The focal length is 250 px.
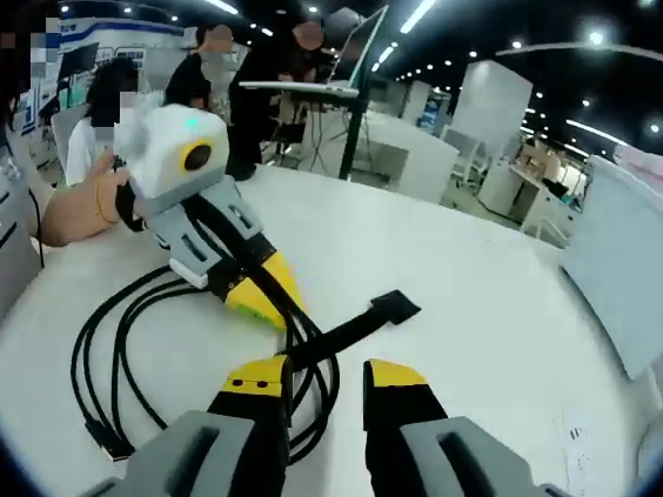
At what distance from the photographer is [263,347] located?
169mm

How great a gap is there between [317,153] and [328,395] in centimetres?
182.5

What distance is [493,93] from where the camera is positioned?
10.455ft

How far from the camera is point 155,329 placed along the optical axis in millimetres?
152

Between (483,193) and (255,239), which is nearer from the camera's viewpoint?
(255,239)

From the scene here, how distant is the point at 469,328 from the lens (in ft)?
0.722

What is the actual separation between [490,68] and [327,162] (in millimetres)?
4136

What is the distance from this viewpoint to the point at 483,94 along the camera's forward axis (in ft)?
10.704

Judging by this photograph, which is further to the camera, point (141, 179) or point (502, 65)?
point (502, 65)

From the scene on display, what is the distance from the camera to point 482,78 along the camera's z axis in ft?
10.431

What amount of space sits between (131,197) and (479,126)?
4.966 m

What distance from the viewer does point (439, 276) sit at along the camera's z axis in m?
0.284

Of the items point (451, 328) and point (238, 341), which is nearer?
point (238, 341)

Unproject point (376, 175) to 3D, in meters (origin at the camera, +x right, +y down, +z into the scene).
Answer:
(0.377, -0.606, 1.991)

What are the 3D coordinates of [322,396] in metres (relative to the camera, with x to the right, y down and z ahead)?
(-0.006, 0.098, 0.144)

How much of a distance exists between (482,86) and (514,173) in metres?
1.920

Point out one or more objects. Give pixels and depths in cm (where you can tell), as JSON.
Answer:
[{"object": "strap", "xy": [356, 321], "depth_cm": 20.7}, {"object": "cable", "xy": [121, 357]}]

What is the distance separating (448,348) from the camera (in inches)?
7.73
